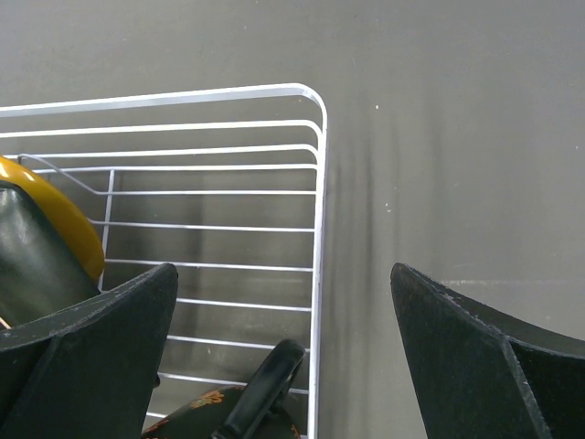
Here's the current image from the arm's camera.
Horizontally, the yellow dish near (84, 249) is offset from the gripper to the left.
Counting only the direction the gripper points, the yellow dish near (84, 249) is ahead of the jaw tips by 2.5 in.
